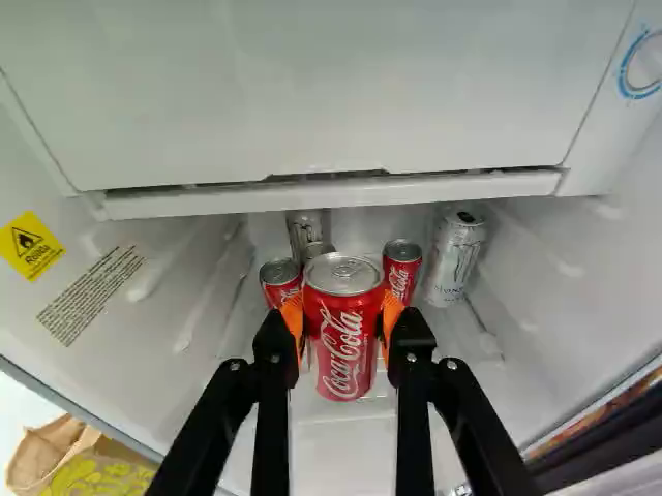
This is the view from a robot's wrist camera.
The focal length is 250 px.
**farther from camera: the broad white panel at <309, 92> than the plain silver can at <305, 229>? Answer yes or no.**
no

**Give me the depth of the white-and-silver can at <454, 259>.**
0.339m

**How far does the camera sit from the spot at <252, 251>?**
0.492m

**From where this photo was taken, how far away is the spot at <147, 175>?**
0.151m

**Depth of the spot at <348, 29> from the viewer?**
0.115m

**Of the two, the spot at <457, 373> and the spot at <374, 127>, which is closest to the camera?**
the spot at <457, 373>

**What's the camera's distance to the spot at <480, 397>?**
0.105m

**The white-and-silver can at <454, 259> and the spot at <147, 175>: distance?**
0.339m

